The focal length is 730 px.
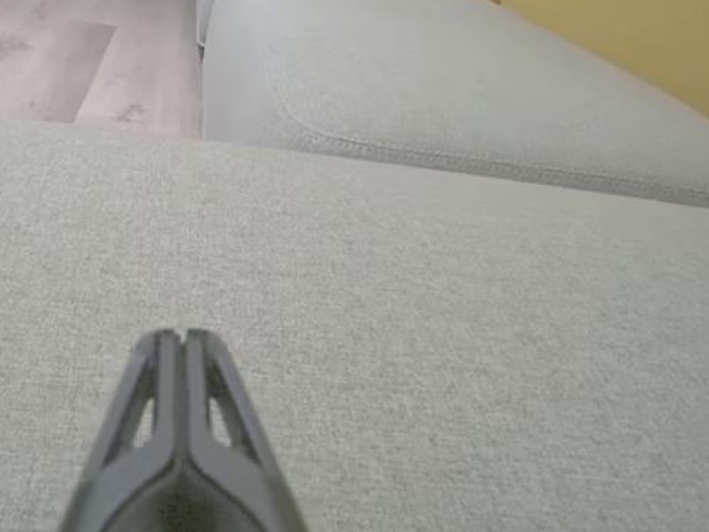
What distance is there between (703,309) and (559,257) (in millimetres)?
64

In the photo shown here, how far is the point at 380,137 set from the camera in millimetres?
661

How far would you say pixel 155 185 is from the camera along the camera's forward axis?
363 mm

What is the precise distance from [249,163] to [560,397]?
225mm

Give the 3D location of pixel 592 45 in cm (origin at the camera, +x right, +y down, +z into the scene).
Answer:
(37.7, -36.1, 132.7)

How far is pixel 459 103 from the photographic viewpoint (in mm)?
733

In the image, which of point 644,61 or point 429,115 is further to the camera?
point 644,61

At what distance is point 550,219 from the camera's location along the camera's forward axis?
434 millimetres

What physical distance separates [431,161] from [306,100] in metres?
0.131

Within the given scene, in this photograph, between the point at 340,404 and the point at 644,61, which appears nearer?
the point at 340,404

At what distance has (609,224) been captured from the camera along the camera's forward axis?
1.486 feet

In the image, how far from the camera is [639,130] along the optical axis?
783 mm

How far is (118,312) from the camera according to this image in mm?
255

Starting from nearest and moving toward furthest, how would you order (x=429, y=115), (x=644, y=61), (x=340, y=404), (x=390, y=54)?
(x=340, y=404), (x=429, y=115), (x=390, y=54), (x=644, y=61)

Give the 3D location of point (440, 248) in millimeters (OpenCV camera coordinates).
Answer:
(38, -8, 364)

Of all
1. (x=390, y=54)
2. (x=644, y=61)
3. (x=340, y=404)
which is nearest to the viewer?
(x=340, y=404)

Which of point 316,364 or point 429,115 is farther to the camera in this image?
point 429,115

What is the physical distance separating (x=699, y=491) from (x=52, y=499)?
20.1 centimetres

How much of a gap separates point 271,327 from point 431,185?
212mm

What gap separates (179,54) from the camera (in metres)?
2.063

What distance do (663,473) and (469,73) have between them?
23.92 inches

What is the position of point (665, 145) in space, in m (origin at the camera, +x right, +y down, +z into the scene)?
(0.286, -0.113, 0.776)

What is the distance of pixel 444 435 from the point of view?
244 mm
